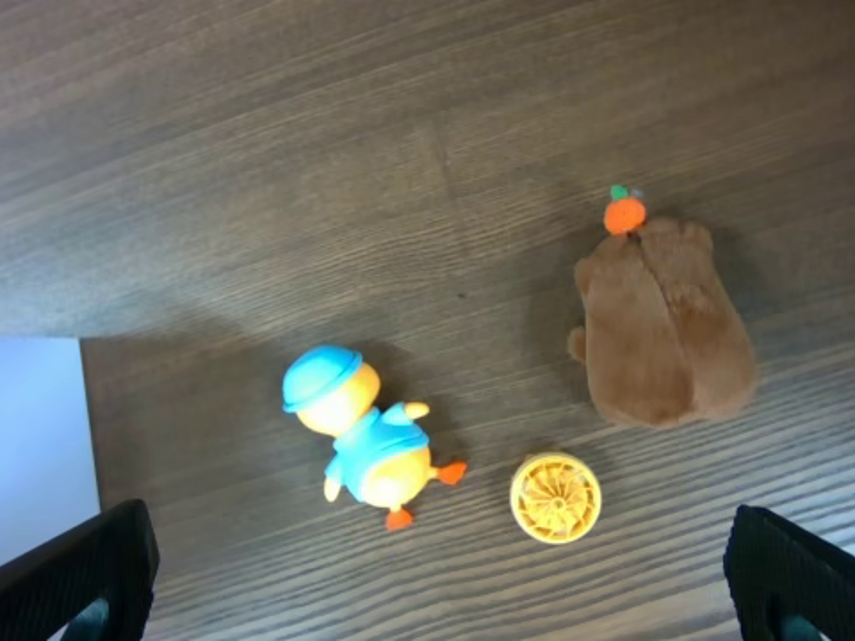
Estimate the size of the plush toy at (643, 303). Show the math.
True span ≈ 12.1 cm
Edges: (608, 209), (687, 421)
Span in pixels = √((687 - 608)² + (421 - 209)²) = 226 px
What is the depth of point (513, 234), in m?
0.366
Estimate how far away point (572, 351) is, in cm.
35.3
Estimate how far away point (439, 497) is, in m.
0.359
